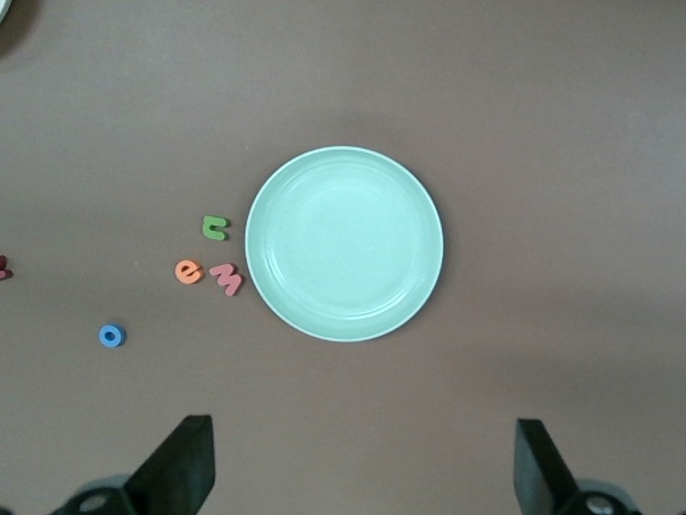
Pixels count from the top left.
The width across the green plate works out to 200 mm.
